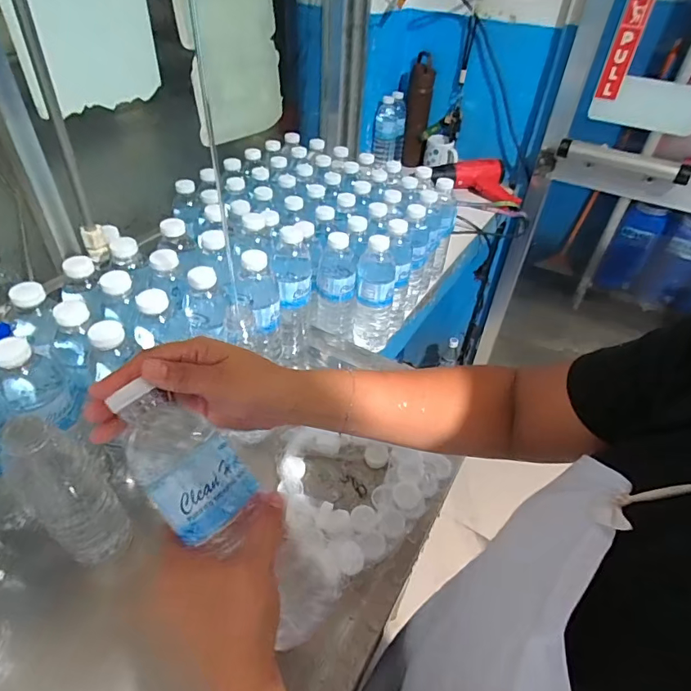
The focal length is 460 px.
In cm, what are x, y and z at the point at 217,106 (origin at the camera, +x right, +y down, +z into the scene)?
(-24.6, -46.1, 88.6)

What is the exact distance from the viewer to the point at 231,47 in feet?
2.965

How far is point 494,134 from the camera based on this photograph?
51.65 inches

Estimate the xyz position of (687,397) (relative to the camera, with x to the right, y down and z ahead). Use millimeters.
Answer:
(182, 28, 242)

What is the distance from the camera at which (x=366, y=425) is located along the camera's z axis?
38.4 cm

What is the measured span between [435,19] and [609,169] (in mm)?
591

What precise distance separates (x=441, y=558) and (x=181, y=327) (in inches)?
49.42

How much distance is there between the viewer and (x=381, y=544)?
0.504m

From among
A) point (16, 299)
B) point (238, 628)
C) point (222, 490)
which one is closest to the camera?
point (238, 628)

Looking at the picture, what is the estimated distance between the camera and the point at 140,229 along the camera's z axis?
0.792 metres

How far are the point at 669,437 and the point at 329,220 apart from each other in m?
0.599

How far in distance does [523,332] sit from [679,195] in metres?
1.226

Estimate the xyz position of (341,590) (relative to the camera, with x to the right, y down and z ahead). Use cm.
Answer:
(-0.4, 25.4, 47.2)

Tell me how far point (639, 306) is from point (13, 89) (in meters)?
2.415

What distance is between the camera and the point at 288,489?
554mm

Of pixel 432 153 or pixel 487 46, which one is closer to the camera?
pixel 487 46

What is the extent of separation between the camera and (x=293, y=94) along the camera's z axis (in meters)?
1.436

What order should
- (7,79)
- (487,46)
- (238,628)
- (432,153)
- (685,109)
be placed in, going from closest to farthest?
(238,628) < (7,79) < (685,109) < (487,46) < (432,153)

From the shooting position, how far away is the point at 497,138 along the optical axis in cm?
131.5

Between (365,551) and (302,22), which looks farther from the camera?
(302,22)

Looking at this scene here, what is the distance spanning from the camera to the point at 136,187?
83.9 centimetres

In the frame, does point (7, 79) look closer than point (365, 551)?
No

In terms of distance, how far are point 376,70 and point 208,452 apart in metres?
1.242
